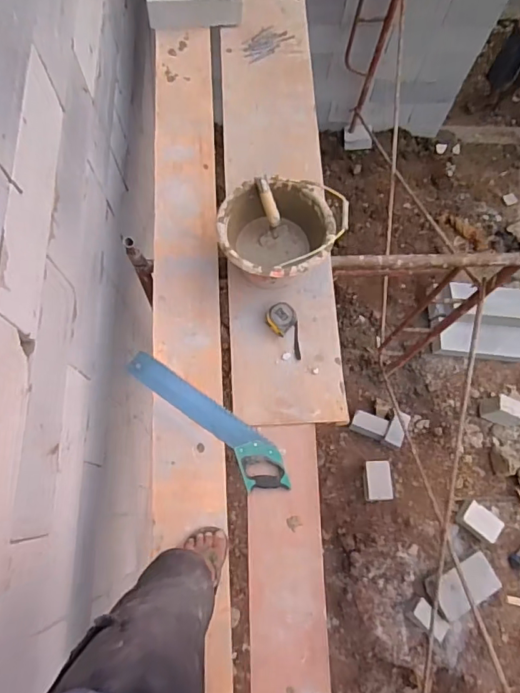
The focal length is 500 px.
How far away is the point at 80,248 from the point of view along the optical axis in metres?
1.267

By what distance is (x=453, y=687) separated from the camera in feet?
7.294

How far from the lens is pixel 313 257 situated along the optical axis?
120.4 centimetres

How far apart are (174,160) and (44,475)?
35.04 inches

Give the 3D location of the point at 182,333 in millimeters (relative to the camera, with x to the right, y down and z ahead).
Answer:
(-198, -34, 1281)

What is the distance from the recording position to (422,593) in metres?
2.289

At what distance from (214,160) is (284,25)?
53.2cm

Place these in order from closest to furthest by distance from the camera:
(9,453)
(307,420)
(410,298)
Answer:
(9,453), (307,420), (410,298)

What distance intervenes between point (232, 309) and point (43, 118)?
1.974ft

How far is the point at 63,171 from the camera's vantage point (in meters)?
1.160

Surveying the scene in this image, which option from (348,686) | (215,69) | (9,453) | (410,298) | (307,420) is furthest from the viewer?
(410,298)

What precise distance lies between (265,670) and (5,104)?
4.050 feet

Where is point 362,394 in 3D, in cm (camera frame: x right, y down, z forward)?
(55.9, 25.9, 273.2)

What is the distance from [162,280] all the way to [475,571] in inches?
77.62

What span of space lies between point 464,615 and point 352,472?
0.779 meters

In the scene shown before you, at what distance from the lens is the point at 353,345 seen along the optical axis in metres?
2.765

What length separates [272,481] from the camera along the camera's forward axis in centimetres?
119.8

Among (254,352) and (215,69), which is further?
(215,69)

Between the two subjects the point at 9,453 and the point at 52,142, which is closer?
the point at 9,453

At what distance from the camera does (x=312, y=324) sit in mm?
1319

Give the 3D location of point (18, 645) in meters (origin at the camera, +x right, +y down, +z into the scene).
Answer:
(-0.442, 0.548, 0.931)

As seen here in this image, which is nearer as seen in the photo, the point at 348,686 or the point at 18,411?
the point at 18,411

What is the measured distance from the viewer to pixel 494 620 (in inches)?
89.15
